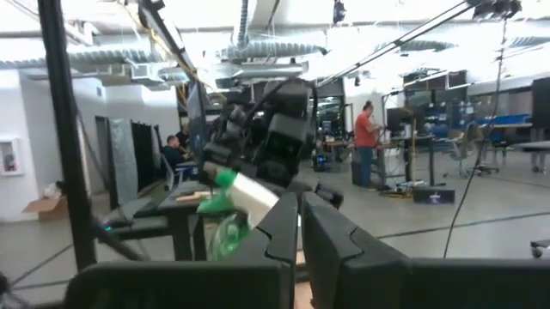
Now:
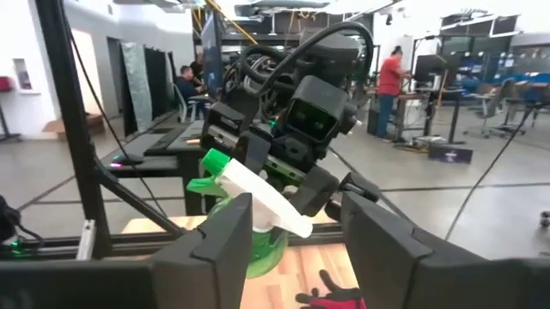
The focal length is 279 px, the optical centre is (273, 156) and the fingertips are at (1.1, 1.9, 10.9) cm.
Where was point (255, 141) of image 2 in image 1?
[245, 166]
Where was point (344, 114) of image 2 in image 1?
[307, 137]
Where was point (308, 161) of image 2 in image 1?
[287, 178]
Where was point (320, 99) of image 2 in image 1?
[288, 129]
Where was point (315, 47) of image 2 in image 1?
[276, 94]
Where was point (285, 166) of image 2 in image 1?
[270, 184]
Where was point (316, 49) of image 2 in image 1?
[277, 95]
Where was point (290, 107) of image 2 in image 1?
[267, 138]
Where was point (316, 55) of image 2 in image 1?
[278, 99]
